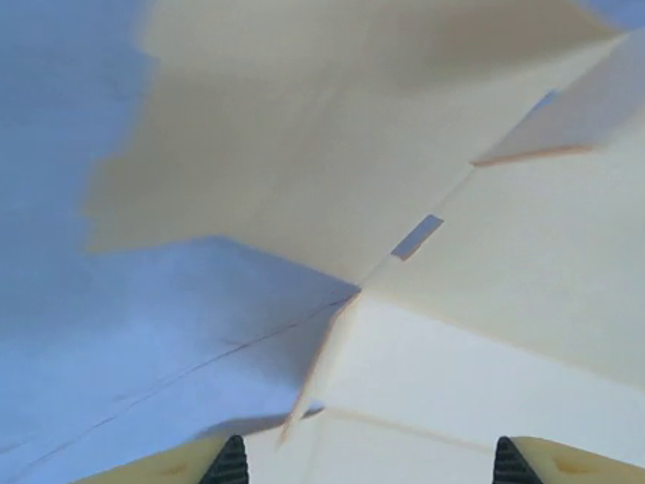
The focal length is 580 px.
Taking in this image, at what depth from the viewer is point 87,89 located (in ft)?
0.544

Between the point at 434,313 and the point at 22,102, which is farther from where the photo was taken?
the point at 434,313

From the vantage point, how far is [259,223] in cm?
18.1

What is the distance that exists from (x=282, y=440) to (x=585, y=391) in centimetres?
12.5

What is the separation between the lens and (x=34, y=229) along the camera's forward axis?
158 mm

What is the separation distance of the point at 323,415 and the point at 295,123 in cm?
9.3

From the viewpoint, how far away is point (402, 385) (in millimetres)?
194

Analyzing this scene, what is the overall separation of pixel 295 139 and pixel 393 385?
0.087 meters

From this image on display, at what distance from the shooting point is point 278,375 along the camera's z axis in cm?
17.9

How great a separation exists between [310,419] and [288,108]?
0.324 ft

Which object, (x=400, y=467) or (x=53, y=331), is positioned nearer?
(x=53, y=331)

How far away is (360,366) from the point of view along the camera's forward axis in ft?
0.620

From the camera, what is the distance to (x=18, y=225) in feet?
0.513

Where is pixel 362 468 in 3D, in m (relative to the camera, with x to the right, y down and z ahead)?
(0.013, 0.073, 0.186)

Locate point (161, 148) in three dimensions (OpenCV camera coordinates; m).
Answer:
(-0.046, -0.027, 0.172)

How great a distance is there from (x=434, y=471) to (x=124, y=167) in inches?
5.52

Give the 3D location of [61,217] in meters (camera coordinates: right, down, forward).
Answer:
(-0.070, -0.006, 0.160)

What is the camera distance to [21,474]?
151mm

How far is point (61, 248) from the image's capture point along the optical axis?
160 millimetres

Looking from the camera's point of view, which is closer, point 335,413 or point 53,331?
point 53,331
